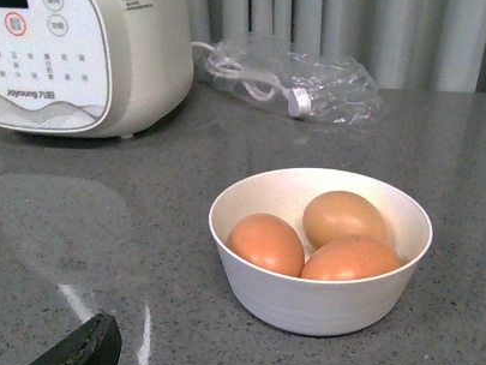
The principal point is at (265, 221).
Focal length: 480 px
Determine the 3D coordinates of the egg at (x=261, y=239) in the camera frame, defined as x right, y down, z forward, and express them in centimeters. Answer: (-0.3, 0.9, 25.0)
